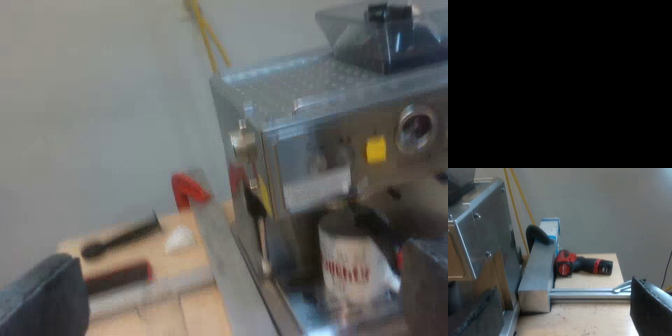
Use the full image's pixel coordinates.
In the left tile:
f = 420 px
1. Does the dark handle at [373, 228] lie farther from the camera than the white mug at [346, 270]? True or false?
False.
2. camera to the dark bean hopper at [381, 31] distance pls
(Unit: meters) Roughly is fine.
Roughly 0.48 meters.
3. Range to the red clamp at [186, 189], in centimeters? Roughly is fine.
Estimated at 90 centimeters.
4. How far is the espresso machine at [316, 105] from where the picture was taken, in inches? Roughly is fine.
15 inches.
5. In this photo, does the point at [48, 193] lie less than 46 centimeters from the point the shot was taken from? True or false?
False.
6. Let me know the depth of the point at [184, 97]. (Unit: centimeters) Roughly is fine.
102 centimeters or so.
